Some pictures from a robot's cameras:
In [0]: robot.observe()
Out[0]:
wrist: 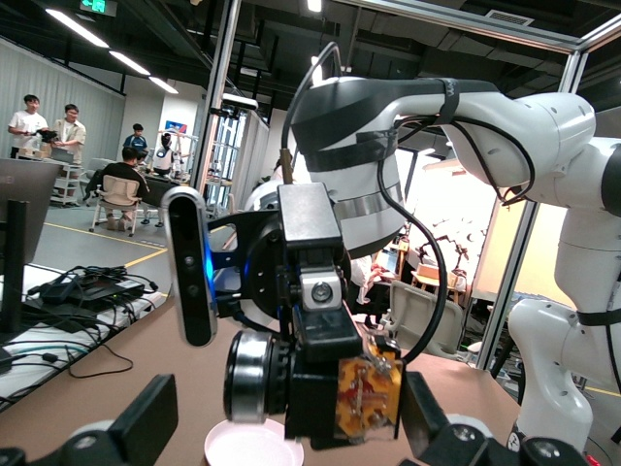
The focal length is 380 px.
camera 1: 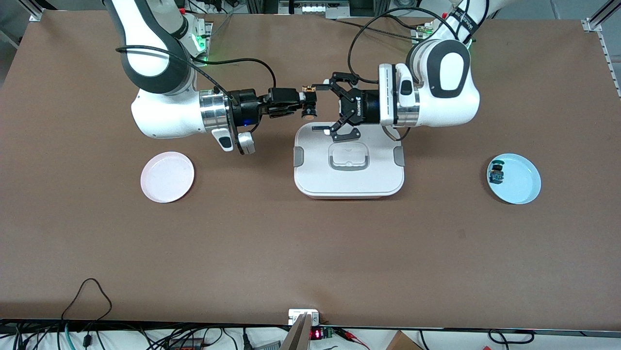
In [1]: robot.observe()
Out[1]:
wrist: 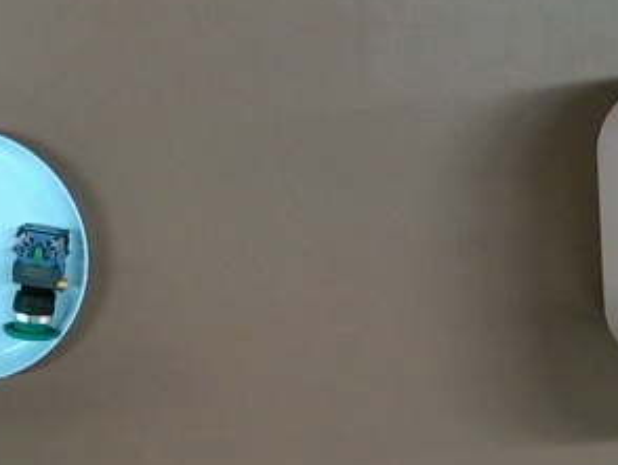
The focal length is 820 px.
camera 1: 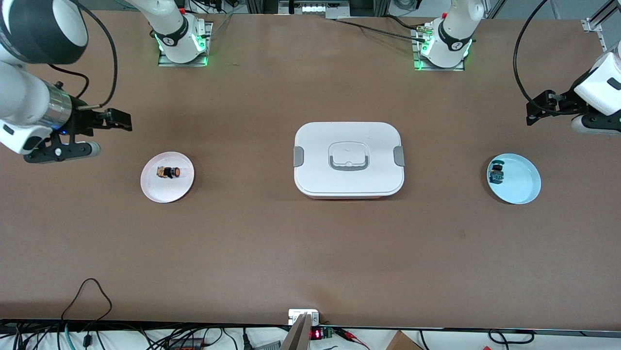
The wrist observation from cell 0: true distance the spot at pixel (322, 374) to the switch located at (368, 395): 2.0 cm.
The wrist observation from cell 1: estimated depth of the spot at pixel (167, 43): 55.3 cm.
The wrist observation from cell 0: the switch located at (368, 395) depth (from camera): 14.5 cm.
